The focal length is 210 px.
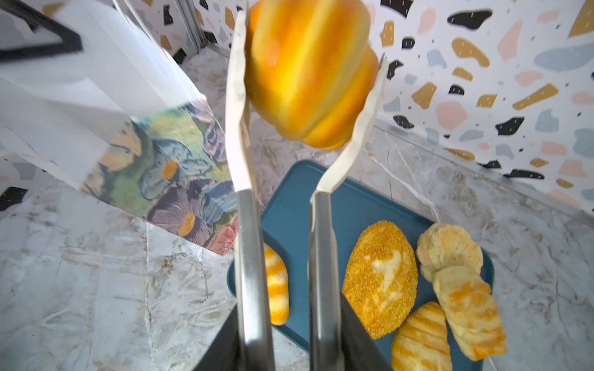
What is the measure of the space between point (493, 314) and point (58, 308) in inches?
25.15

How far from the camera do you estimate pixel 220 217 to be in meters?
0.30

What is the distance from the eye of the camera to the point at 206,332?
322 millimetres

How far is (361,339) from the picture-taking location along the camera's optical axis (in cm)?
6.6

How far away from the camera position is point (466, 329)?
0.27 m

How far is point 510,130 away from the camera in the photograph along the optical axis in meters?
0.38

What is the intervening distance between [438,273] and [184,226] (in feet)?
1.14

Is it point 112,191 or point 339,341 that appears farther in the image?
point 112,191

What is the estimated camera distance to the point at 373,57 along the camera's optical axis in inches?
3.98

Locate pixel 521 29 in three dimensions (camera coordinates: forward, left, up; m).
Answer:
(0.286, -0.314, 0.199)

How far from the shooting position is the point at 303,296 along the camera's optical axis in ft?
1.10

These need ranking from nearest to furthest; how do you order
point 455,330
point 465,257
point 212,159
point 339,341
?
point 339,341 < point 212,159 < point 455,330 < point 465,257

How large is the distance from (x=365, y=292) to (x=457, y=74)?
0.38 metres

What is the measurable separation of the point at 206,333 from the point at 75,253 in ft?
0.92

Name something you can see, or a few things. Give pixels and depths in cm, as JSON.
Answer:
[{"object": "seeded loaf", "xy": [380, 276], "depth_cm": 29.0}, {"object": "pale bun", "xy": [450, 250], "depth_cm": 31.2}, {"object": "dark-blue tray", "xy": [289, 209], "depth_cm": 39.5}, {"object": "striped fake bread roll", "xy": [308, 70], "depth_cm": 8.9}]

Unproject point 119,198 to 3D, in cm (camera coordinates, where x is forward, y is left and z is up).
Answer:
(15.1, 12.5, -1.0)

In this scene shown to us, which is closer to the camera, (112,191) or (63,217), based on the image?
(112,191)

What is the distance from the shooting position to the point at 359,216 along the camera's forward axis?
38.7 cm
